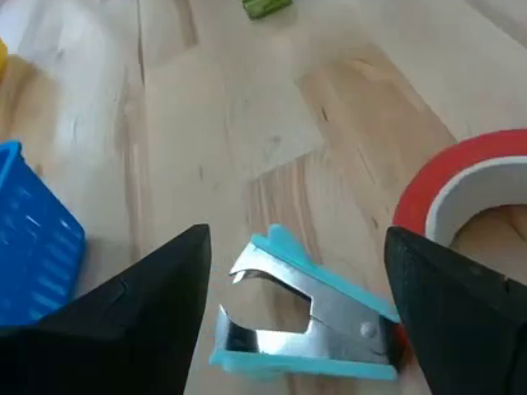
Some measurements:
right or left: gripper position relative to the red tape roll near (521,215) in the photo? Left.
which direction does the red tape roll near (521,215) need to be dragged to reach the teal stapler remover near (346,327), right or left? Left.
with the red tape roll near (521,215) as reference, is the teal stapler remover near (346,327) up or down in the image Down.
